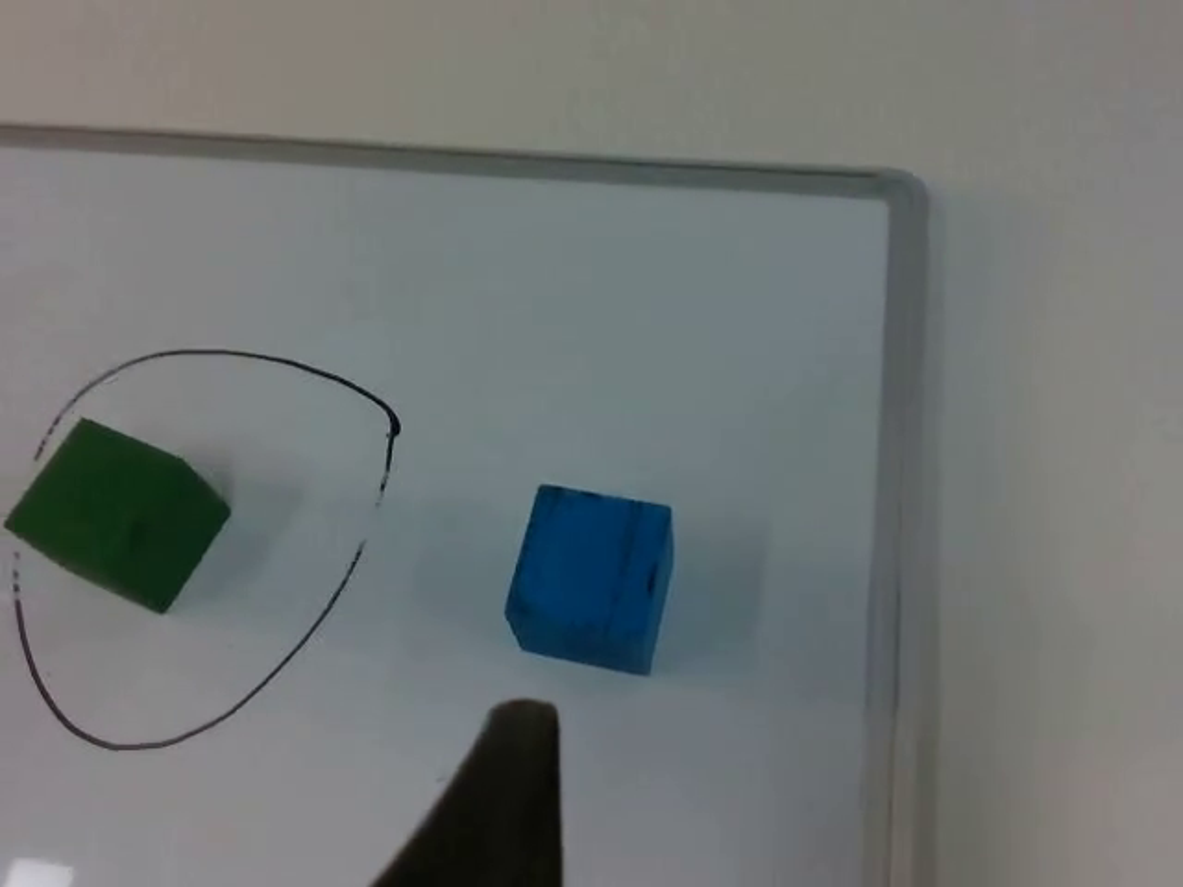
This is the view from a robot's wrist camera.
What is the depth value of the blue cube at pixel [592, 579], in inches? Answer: 14.9 inches.
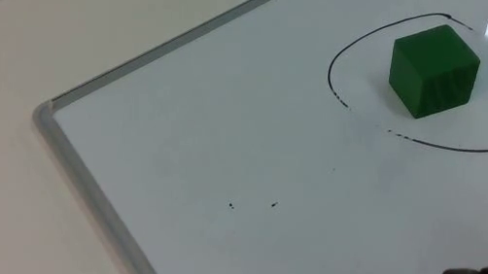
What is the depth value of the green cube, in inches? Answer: 18.2 inches.
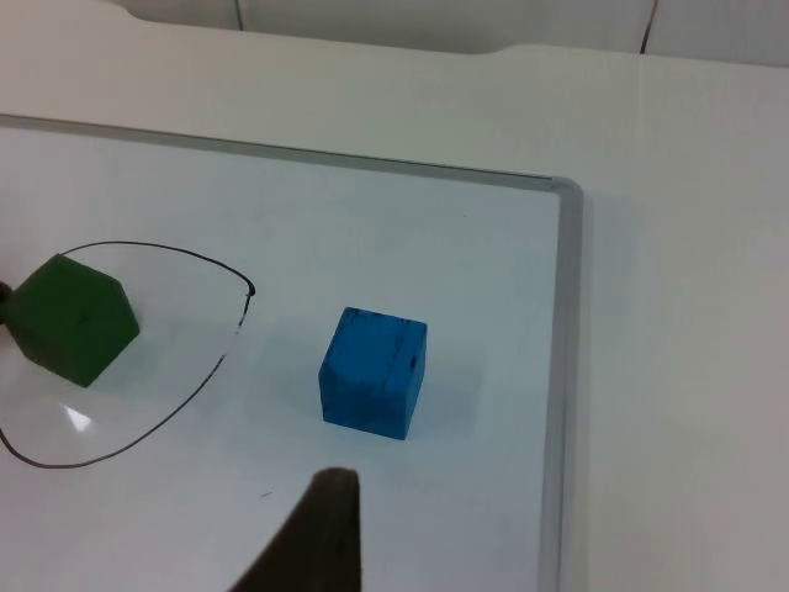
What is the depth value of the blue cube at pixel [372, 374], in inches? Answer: 15.4 inches.
